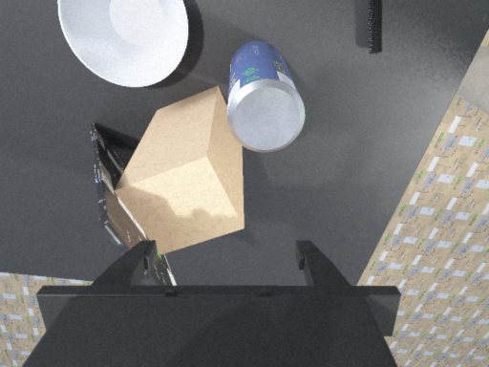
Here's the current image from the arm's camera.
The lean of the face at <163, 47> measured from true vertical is 34°.
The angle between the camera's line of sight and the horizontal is 57°.
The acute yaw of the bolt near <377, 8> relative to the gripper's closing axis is 78°.
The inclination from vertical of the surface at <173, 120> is 0°.
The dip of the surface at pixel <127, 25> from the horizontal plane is 0°.
